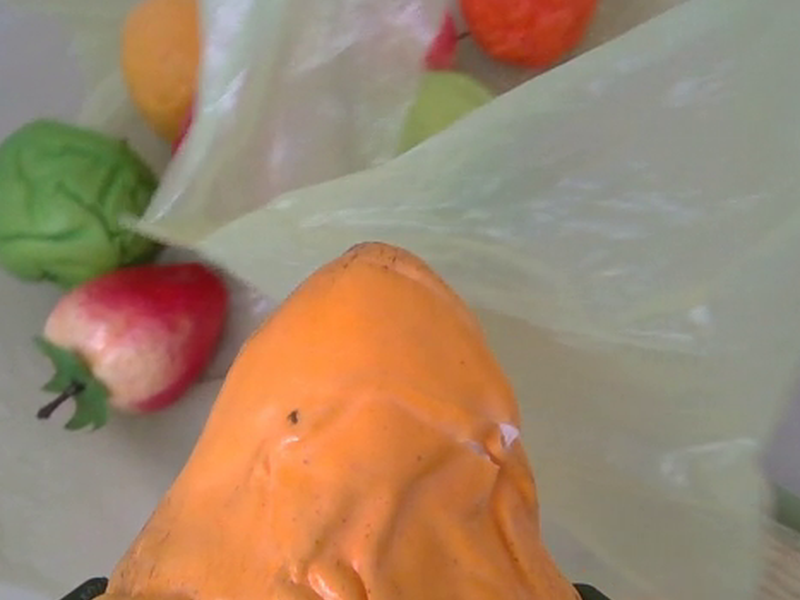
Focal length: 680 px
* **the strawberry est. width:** 66 mm
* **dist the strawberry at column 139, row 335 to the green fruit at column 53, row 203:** 67 mm
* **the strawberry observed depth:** 244 mm
